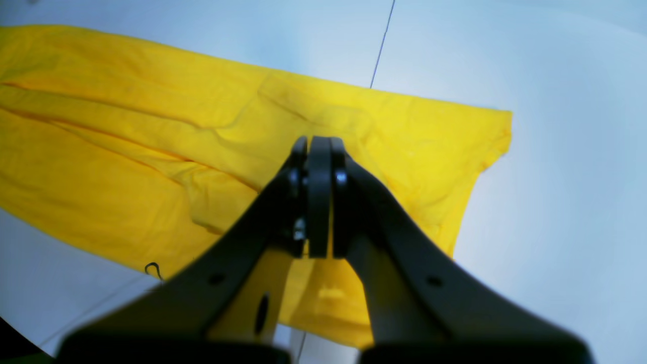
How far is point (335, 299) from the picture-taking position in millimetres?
238

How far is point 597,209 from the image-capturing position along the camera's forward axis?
0.759 feet

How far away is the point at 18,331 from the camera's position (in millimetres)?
265

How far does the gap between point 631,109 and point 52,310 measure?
22.60 inches

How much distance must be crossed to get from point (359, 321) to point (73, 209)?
300 millimetres

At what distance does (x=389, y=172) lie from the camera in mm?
253

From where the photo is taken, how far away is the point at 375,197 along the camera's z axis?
8.4 centimetres

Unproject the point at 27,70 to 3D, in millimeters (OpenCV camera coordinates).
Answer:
(-331, -124, 301)

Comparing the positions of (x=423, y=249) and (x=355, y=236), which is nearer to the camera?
(x=423, y=249)

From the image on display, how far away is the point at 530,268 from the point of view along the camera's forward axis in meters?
0.228

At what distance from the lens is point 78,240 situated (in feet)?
0.896

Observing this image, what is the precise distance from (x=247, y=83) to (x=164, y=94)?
91 mm

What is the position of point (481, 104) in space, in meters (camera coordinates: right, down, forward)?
(0.146, -0.072, 0.257)

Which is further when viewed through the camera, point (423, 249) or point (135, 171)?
point (135, 171)

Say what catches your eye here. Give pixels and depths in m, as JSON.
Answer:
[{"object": "t-shirt", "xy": [126, 126], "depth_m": 0.280}]

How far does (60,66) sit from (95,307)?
26.0 cm

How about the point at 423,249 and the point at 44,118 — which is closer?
the point at 423,249

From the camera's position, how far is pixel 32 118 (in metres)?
0.295
